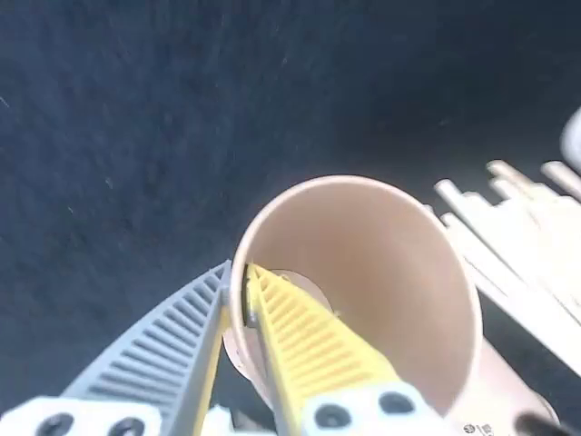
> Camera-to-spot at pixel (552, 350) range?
Approx. 25.9 centimeters.
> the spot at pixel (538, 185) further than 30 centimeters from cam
No.
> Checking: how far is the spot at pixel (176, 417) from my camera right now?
Approx. 7.5 centimeters.
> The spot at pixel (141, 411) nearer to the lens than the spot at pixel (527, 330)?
Yes.
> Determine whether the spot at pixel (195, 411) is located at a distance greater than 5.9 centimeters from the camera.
Yes.
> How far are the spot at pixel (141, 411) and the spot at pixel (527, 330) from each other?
Approx. 25.3 centimeters.
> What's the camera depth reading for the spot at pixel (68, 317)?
Approx. 24.1 centimeters.
